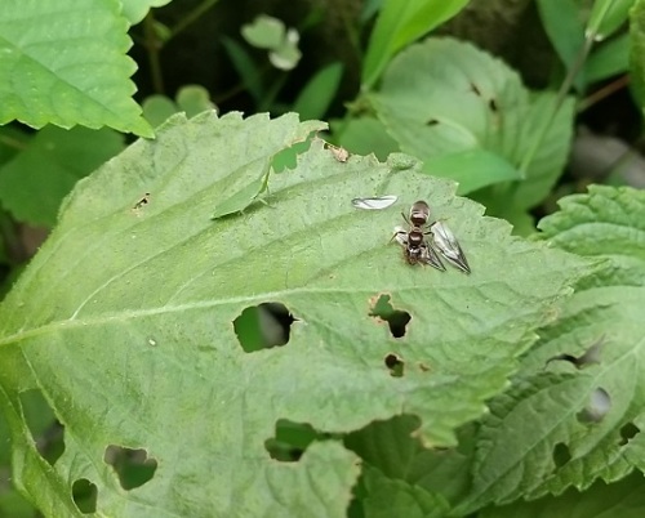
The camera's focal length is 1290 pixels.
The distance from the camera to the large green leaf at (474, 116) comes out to 26 cm.
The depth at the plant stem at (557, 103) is 25 cm.
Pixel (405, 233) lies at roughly 18 cm from the camera.
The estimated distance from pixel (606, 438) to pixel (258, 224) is 6 cm.
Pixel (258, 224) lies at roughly 19 cm from the camera.
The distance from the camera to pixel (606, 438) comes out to 20 cm.
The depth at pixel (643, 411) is 20 cm.
